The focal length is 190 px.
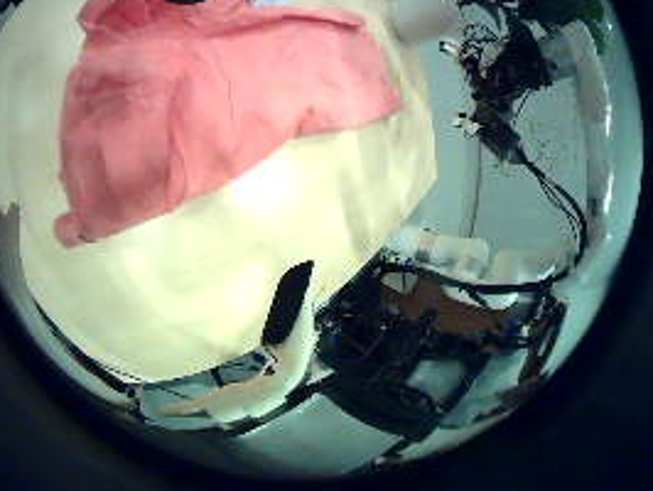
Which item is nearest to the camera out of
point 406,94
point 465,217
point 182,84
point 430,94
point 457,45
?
point 182,84

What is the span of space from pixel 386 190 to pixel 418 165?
21.1 centimetres

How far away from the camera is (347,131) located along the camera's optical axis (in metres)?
0.300

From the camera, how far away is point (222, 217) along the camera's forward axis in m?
0.229

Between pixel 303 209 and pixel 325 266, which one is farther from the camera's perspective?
pixel 325 266

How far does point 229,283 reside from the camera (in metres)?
0.285

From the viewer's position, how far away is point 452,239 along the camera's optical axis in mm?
495

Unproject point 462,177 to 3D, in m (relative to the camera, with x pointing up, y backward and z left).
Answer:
(0.321, -1.031, -0.895)

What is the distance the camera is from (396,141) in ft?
1.384

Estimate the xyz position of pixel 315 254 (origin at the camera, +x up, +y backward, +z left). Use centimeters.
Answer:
(-1.7, -37.6, 2.0)

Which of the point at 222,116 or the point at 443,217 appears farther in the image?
the point at 443,217

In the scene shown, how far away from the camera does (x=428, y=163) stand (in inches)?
24.30

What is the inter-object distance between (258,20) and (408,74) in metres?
0.503

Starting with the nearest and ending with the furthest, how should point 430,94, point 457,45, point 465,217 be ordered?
1. point 457,45
2. point 430,94
3. point 465,217

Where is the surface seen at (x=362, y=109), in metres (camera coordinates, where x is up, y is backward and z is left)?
(0.255, -0.296, -0.080)

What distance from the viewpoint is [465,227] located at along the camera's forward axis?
4.201 feet

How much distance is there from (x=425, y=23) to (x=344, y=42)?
30.6 cm

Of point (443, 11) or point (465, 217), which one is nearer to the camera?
point (443, 11)

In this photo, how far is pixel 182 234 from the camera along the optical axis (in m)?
0.206

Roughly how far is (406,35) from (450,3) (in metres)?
0.172

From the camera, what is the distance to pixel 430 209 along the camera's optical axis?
1371 millimetres

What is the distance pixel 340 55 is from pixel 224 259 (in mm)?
386

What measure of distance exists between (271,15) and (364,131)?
0.926 ft
